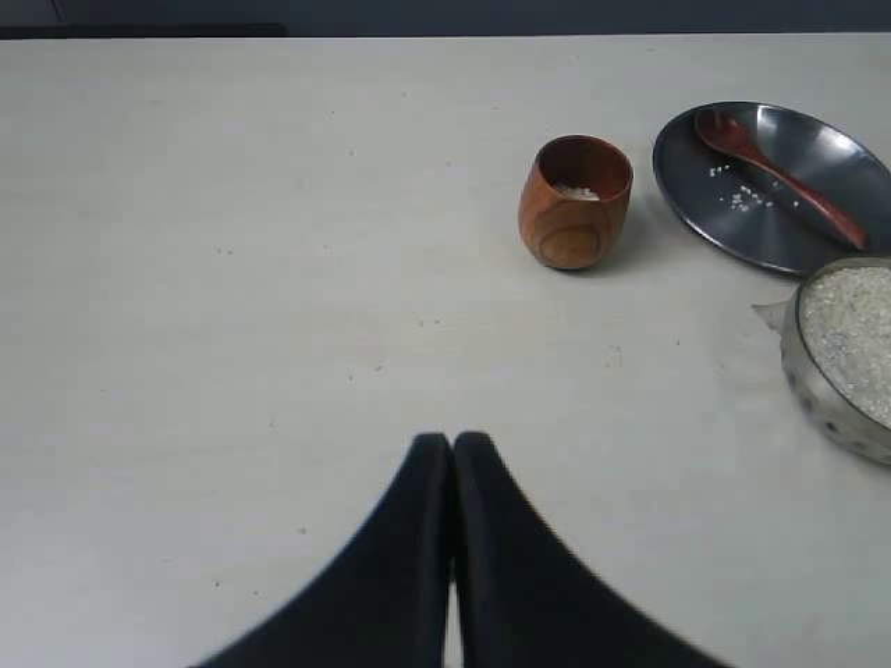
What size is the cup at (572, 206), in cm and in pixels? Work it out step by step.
Actual size ≈ 9.4 cm
Opposite edges: (559, 269), (588, 137)
Size in pixels = √((588 - 559)² + (269 - 137)²) = 135 px
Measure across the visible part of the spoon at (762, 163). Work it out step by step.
Actual size ≈ 17.2 cm
Opposite edges: (696, 113), (868, 242)
Size in pixels = √((868 - 696)² + (242 - 113)²) = 215 px
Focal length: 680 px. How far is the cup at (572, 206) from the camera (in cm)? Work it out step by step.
Distance from the camera = focal length · actual size / size in pixels = 680 · 9.4 / 135 = 47.3 cm
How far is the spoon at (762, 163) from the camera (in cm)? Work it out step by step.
Distance from the camera = focal length · actual size / size in pixels = 680 · 17.2 / 215 = 54.4 cm
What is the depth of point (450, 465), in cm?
10.1
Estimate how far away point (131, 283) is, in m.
0.474
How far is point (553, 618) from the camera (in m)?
0.065
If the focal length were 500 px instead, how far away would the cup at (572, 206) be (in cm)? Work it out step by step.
Distance from the camera = focal length · actual size / size in pixels = 500 · 9.4 / 135 = 34.8 cm
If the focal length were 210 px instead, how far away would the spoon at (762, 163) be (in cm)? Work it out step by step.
Distance from the camera = focal length · actual size / size in pixels = 210 · 17.2 / 215 = 16.8 cm
